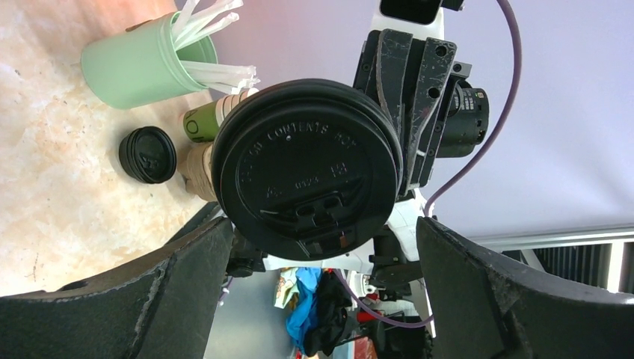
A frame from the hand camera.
Query: Would the black lid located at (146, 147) be narrow enough for fingers opened to 2 inches?
(a) Yes
(b) No
Result: b
Query: Picture-wise, does getting the black lid to the green cup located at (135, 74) require moving it down or up?
(a) up
(b) down
Result: a
Query: Does the green cup need to be pushed right or left to be horizontally centred in the photo?
(a) left
(b) right
Result: b
